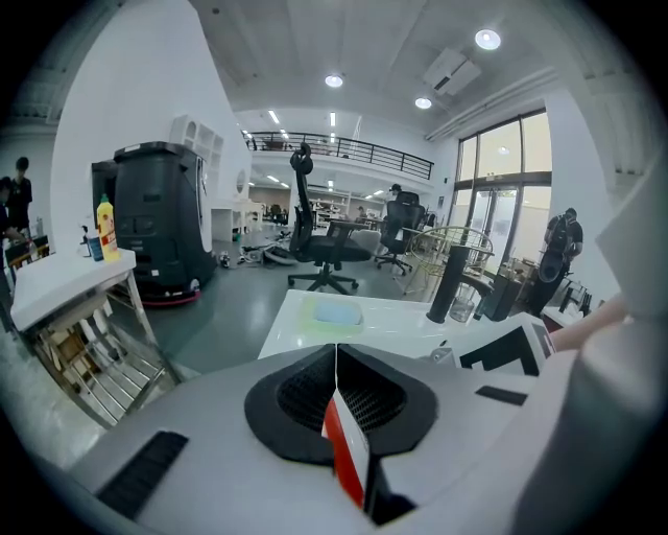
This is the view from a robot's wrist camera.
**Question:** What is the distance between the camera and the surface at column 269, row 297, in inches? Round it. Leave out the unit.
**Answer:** 45

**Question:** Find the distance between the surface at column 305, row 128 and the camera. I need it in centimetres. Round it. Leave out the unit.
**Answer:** 511

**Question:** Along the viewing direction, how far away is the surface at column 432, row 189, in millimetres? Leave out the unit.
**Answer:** 5141

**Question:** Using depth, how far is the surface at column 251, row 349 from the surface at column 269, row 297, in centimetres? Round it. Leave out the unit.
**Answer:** 52

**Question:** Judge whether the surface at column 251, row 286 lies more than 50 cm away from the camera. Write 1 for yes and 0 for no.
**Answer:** 1

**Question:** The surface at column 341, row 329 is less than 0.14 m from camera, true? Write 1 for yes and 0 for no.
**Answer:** 0

